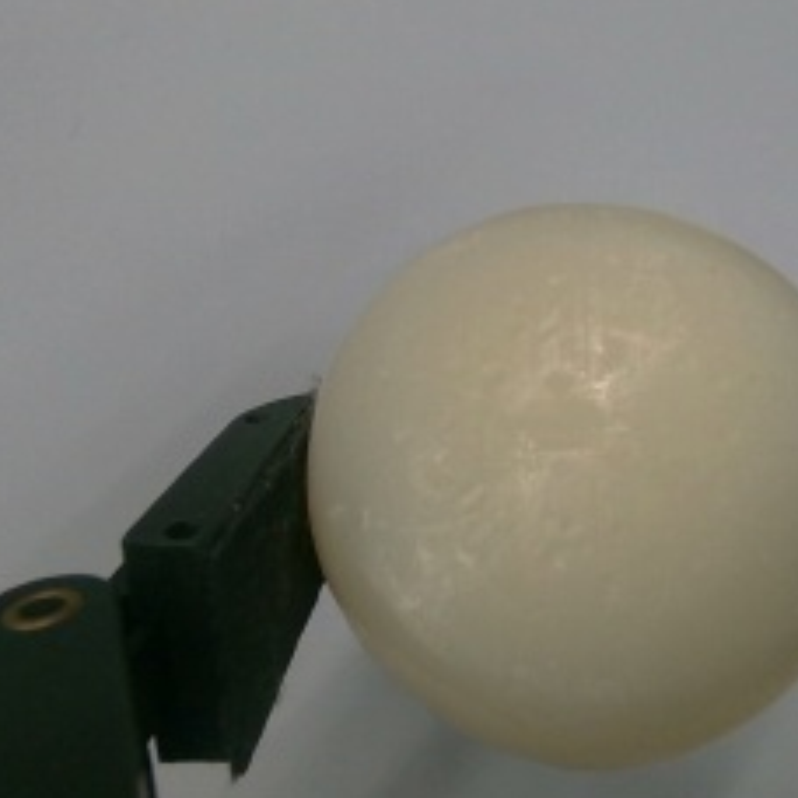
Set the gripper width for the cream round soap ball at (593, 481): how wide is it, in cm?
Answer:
5.8 cm
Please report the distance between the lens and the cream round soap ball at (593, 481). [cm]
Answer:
7.1 cm
